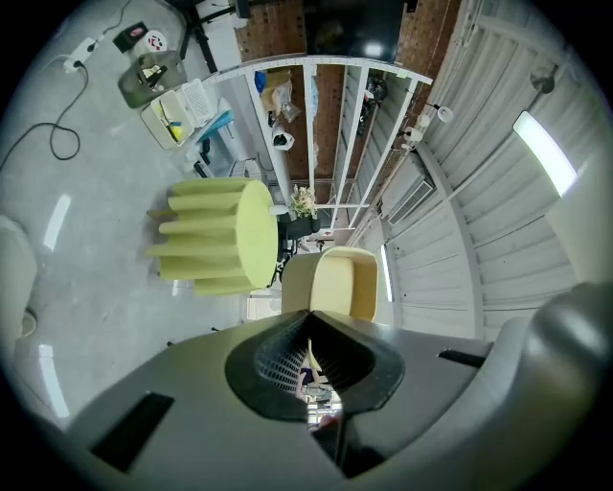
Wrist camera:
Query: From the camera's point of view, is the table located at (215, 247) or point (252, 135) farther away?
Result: point (252, 135)
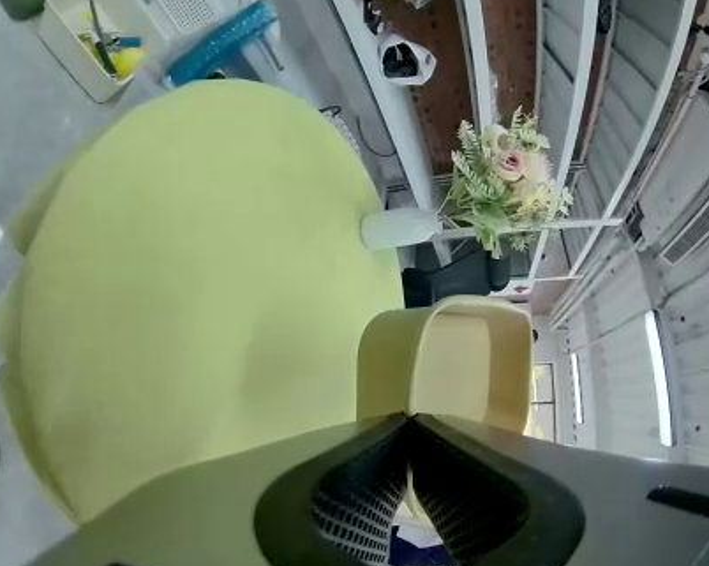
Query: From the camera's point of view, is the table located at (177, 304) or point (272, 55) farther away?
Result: point (272, 55)
